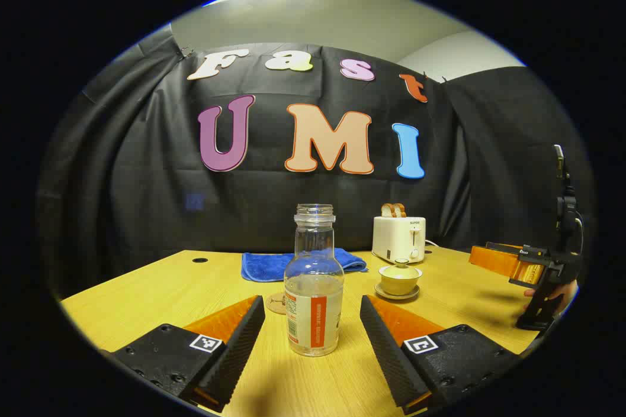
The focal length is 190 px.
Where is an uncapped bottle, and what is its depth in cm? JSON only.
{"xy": [313, 283], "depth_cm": 16.6}
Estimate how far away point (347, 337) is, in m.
0.219
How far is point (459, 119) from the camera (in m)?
0.766
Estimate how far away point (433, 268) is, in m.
0.478
